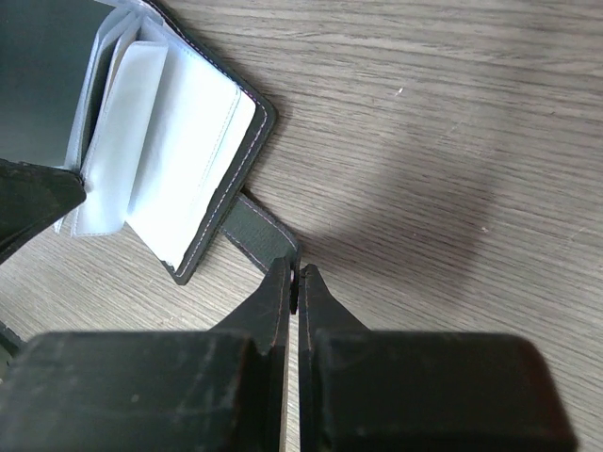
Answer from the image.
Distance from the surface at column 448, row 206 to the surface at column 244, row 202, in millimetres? Roughly 83 millimetres.
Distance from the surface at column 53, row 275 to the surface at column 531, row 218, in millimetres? Roughly 306 millimetres.
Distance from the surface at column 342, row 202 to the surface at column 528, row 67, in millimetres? Roughly 72 millimetres.
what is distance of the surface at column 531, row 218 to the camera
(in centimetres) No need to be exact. Roughly 11 centimetres.
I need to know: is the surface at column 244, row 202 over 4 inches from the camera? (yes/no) Yes.
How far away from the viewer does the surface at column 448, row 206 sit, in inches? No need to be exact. Roughly 5 inches.
